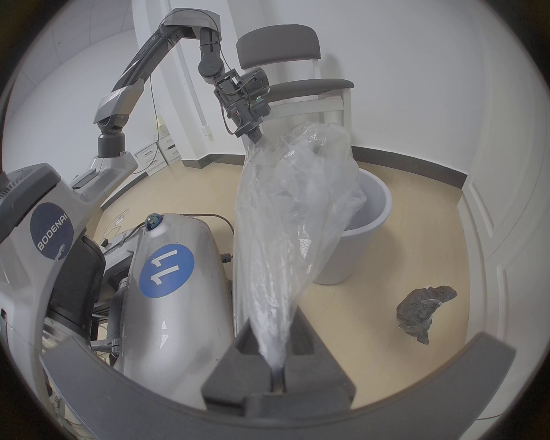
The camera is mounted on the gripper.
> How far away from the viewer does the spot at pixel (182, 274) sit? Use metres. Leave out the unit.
0.177
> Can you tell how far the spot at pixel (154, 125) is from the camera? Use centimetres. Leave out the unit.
181.5
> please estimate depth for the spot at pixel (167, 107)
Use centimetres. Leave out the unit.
99.2
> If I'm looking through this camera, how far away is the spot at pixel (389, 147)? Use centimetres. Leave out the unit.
64.4
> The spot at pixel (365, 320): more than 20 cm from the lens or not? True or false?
true
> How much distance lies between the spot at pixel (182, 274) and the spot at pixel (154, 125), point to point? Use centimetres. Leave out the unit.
306.6
